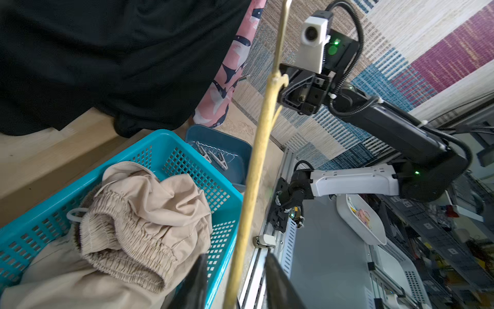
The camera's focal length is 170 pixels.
Is the blue bin at (160, 151) located at the right of the gripper, in this picture?
no
Along the approach direction, how far must the gripper still advance to reach the blue bin at (160, 151)? (Unit: mm) Roughly is fine.
269 mm
